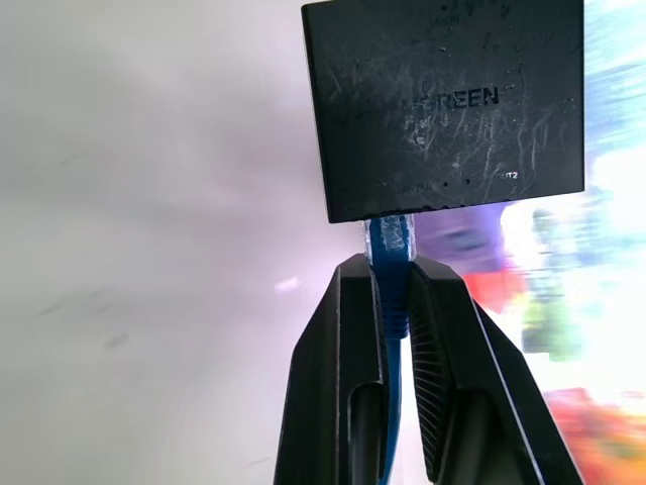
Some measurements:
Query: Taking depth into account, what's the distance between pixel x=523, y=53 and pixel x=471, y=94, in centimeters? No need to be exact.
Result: 1 cm
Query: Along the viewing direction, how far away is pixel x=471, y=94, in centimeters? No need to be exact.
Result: 7 cm
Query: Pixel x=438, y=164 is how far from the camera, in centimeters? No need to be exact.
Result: 7 cm
